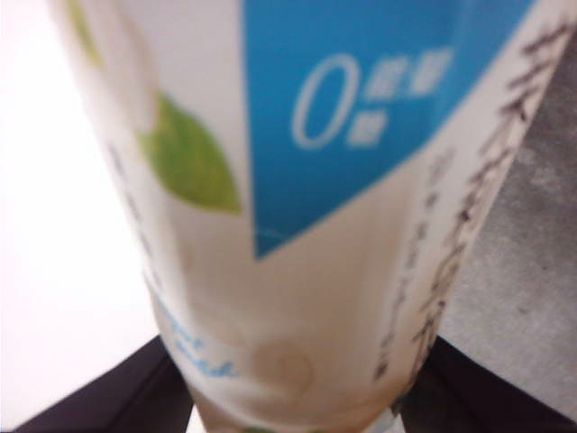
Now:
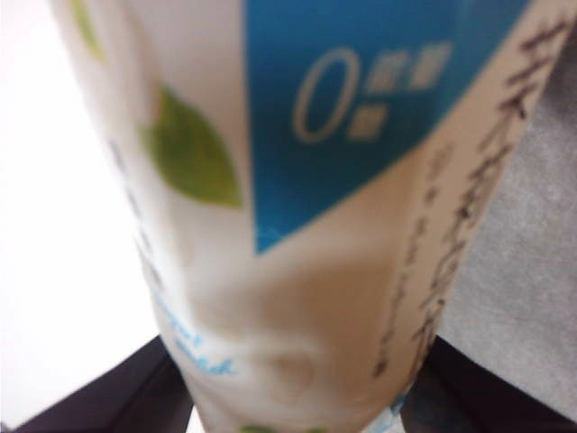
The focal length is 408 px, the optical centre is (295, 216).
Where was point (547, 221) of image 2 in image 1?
hidden
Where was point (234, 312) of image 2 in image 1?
moved
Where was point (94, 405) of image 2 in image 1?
on the gripper
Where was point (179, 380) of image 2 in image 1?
on the gripper
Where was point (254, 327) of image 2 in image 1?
moved
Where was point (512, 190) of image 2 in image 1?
hidden
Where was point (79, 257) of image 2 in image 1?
out of view
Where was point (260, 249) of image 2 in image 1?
moved
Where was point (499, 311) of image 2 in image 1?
hidden
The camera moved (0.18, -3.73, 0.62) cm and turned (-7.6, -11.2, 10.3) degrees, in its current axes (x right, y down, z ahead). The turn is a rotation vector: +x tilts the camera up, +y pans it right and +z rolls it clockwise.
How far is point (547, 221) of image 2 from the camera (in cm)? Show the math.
Match in image 1: hidden, so can't triangulate
Estimated depth ≈ 23.6 cm
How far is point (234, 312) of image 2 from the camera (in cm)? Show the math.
Match in image 1: it moved, so can't triangulate
Estimated depth ≈ 6.0 cm
